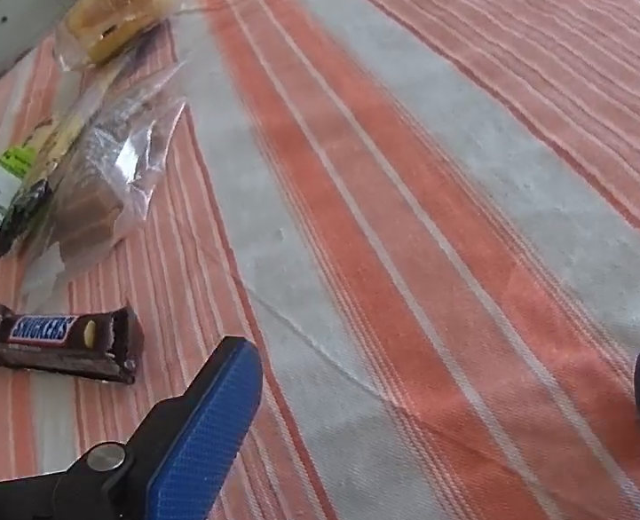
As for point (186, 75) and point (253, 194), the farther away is point (186, 75).
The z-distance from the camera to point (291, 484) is 137 millimetres.
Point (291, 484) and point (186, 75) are 236 millimetres apart.
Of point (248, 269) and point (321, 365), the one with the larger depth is point (248, 269).
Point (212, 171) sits 228 millimetres from the camera.
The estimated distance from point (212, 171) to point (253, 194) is 32 millimetres.
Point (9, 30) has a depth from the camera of 2298 millimetres.
